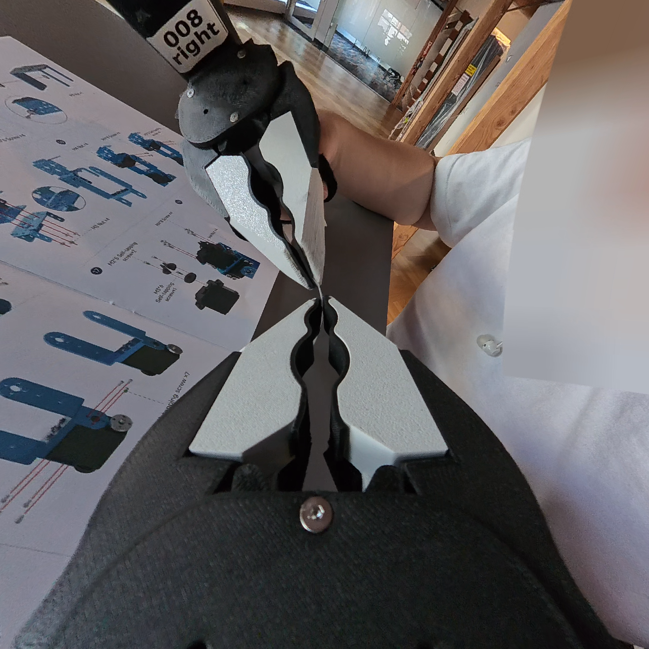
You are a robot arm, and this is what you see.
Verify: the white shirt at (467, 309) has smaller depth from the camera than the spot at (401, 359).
no
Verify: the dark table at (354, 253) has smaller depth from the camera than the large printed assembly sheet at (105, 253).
no
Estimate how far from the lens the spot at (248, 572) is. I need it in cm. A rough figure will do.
Looks like 4 centimeters.
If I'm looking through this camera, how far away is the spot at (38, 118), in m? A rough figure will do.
About 0.20 meters.
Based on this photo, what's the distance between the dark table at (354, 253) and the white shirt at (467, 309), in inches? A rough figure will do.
Approximately 5 inches.
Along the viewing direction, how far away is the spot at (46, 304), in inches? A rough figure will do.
Roughly 5 inches from the viewpoint.
